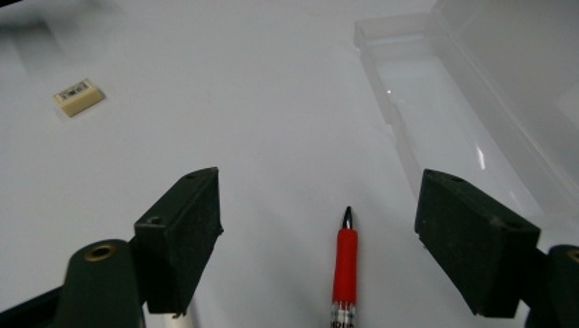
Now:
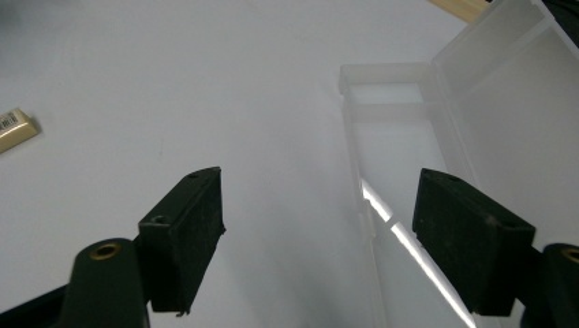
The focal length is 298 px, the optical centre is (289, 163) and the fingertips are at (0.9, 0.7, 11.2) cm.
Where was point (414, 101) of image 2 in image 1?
[421, 38]
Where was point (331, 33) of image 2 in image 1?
[341, 6]
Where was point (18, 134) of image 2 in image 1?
[88, 98]
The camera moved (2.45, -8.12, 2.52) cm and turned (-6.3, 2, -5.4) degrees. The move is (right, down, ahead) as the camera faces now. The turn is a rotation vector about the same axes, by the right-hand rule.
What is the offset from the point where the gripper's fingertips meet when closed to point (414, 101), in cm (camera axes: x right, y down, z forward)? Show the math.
In image 1: (421, 38)
Lens distortion: small
Without the rotation = (421, 38) rotated by (6.3, -2, 5.4) degrees = (428, 13)
Disparity in y = 13 - 101 = -88 px
Pixels from centre = 13 - 163 = -150 px
Depth = (focal length * move down - pixels from centre * move ahead) / disparity = (298 * (-8.12) - (-150) * 2.52) / (-88) = (-2419.76 - (-378)) / (-88) = -2041.76 / (-88) = 23.2 cm
Right of the camera = (x - centre x) * depth / focal length = (414 - 289) * 23.2 / 298 = 9.7 cm
Down from the camera = (y - centre y) * depth / focal length = (101 - 163) * 23.2 / 298 = -4.8 cm
Offset = (right, down, depth) - fingertips = (9.7, -4.8, 23.2) - (0.9, 0.7, 11.2) = (8.8, -5.5, 12.0) cm
Between the fingers? no
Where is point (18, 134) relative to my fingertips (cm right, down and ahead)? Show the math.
In image 1: (88, 98)
Lens distortion: small
Without the rotation = (88, 98) rotated by (6.3, -2, 5.4) degrees = (74, 40)
Disparity in y = 40 - 134 = -94 px
Pixels from centre = 40 - 163 = -123 px
Depth = (focal length * move down - pixels from centre * move ahead) / disparity = (298 * (-8.12) - (-123) * 2.52) / (-94) = (-2419.76 - (-309.96)) / (-94) = -2109.8 / (-94) = 22.4 cm
Right of the camera ≈ -20.6 cm
Down from the camera ≈ -2.2 cm
Offset = (right, down, depth) - fingertips = (-20.6, -2.2, 22.4) - (0.9, 0.7, 11.2) = (-21.5, -2.9, 11.2) cm
Between the fingers? no
